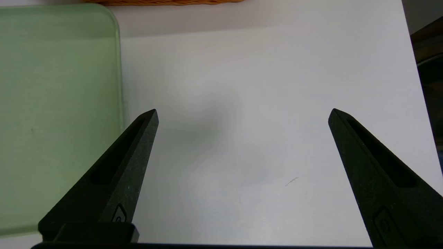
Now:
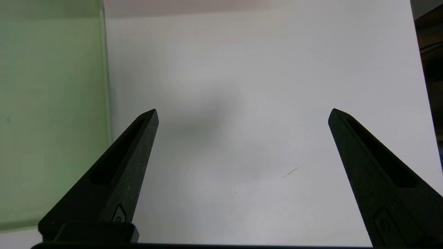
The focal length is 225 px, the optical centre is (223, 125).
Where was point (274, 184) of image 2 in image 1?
[277, 192]
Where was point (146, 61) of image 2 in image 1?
[157, 76]
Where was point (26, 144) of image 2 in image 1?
[47, 152]
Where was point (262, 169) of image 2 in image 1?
[266, 177]
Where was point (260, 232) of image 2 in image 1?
[264, 238]
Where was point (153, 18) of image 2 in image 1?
[164, 36]
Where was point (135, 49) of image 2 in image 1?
[146, 65]
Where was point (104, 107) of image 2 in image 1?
[118, 118]
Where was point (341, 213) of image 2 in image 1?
[343, 220]
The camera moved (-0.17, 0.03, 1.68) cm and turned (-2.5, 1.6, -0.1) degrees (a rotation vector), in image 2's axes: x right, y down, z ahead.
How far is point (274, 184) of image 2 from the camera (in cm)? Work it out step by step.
Same point in image 1: (277, 192)
Lens distortion: small
Without the rotation = (277, 192) rotated by (2.5, -1.6, 0.1) degrees = (270, 181)
Shift in x = 270 - 274 = -4 px, too small to triangulate
Estimated depth ≈ 26.4 cm
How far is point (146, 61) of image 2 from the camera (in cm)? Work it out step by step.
Same point in image 1: (157, 76)
Lens distortion: small
Without the rotation = (157, 76) rotated by (2.5, -1.6, 0.1) degrees = (149, 65)
Shift in y = 65 - 61 = 4 px, too small to triangulate
Estimated depth ≈ 26.6 cm
